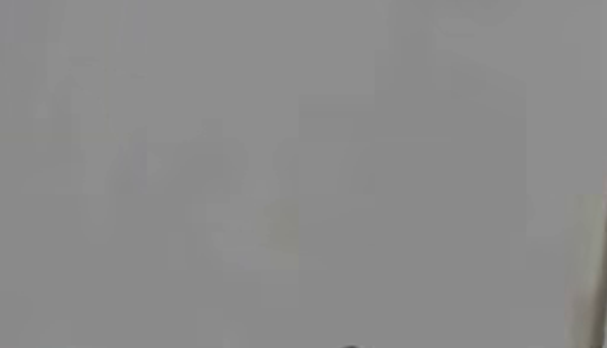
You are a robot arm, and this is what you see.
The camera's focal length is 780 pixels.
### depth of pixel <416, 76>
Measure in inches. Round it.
24

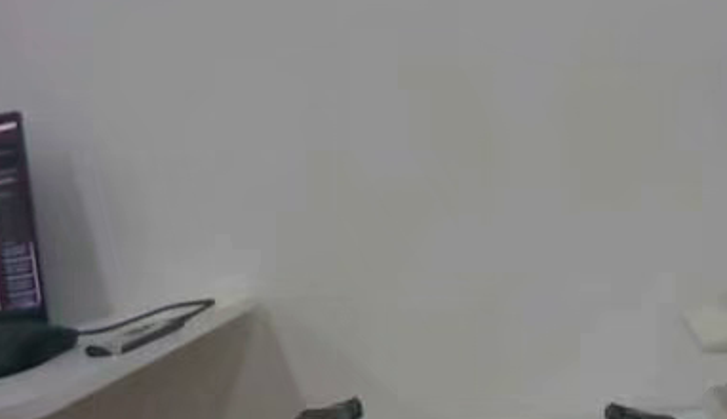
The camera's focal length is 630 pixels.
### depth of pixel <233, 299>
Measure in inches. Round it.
31

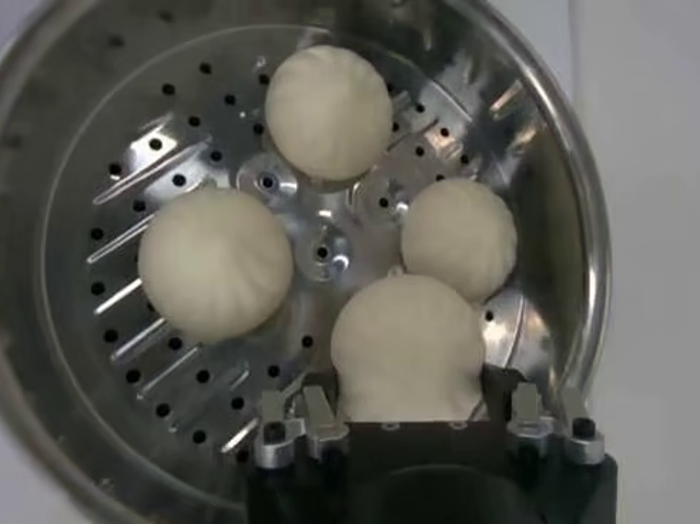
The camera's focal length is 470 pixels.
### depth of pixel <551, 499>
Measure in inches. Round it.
5

